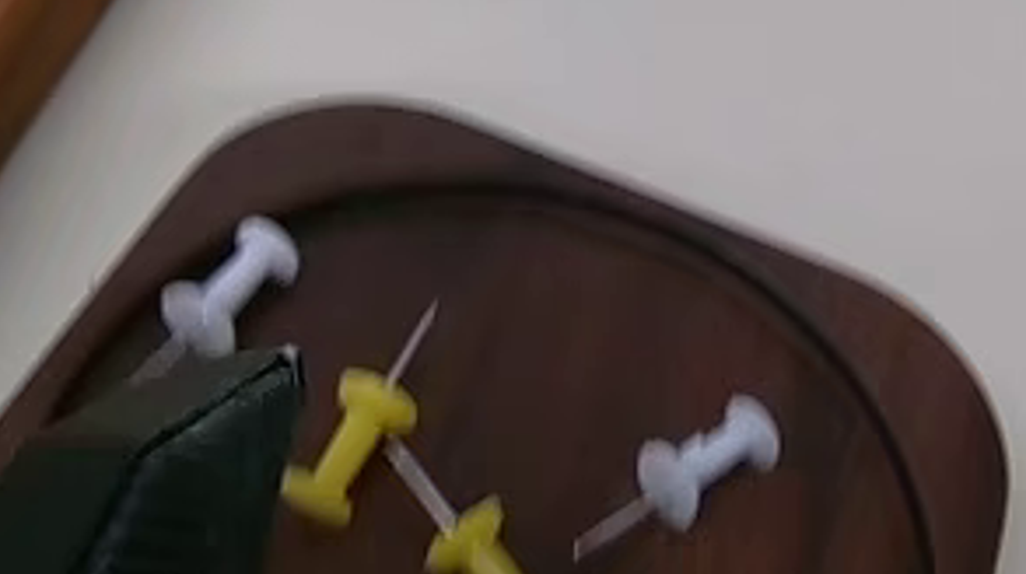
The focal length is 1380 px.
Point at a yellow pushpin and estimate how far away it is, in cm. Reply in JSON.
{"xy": [379, 407], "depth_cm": 14.4}
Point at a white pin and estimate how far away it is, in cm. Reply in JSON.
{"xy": [674, 474], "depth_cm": 14.3}
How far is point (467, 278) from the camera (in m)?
0.16
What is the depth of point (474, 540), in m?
0.14
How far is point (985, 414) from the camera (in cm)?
15.7
